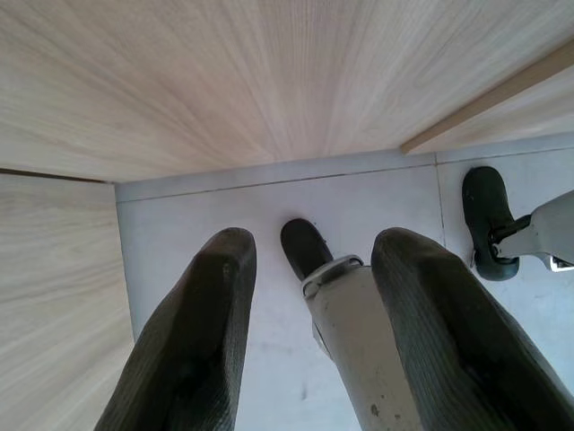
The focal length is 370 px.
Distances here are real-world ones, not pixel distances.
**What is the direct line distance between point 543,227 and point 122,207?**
0.671 m.

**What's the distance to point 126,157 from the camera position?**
0.434 m.

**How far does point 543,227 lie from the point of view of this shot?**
0.486 m.

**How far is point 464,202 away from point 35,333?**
0.675 m.

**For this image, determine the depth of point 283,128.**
0.377 m.

